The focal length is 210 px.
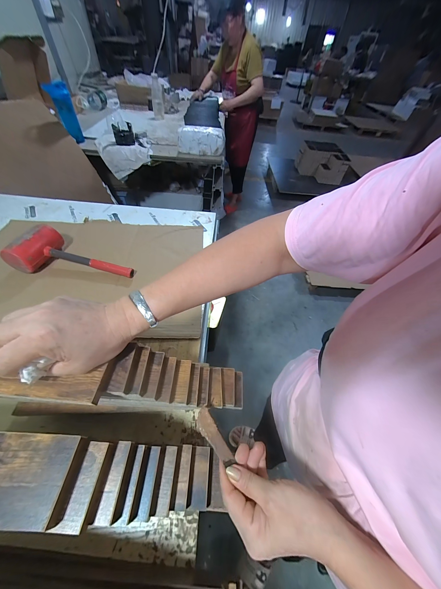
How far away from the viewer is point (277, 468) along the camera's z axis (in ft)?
3.097

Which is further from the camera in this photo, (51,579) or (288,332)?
(288,332)

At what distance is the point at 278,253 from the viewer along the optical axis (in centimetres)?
25.4

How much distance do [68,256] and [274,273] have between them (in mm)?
559

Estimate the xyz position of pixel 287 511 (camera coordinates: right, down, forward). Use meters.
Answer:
(0.067, 0.217, 0.206)

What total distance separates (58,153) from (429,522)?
161.3 cm

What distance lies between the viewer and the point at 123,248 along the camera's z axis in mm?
630

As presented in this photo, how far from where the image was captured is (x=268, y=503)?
214 mm

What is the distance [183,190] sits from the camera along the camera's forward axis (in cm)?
169.0

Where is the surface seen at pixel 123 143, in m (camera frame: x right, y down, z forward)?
(-0.528, -0.825, 1.124)

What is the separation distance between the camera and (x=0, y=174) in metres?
0.955

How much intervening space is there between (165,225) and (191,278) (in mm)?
555

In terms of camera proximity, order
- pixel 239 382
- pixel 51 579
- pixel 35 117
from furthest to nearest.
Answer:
pixel 35 117 > pixel 239 382 > pixel 51 579

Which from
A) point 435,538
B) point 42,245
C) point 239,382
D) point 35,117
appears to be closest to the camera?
point 435,538

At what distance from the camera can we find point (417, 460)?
0.162 m

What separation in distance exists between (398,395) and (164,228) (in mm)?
714

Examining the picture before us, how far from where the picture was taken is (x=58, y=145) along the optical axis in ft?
3.493

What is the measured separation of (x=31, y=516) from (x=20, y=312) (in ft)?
0.552

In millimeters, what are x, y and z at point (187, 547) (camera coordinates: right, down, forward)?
(-42, 324, 263)

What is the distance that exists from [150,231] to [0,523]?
0.671m

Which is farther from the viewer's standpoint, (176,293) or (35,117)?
(35,117)

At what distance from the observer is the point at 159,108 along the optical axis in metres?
1.648
